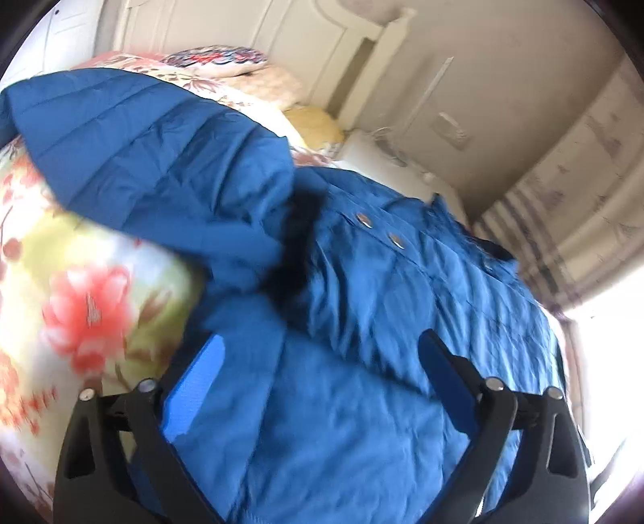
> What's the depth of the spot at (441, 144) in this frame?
843mm
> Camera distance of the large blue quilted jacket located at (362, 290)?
146mm
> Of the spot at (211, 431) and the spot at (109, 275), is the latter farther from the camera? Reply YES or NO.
YES
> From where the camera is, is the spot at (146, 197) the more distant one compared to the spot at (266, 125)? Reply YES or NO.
NO
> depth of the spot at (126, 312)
126mm
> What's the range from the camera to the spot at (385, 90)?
746mm
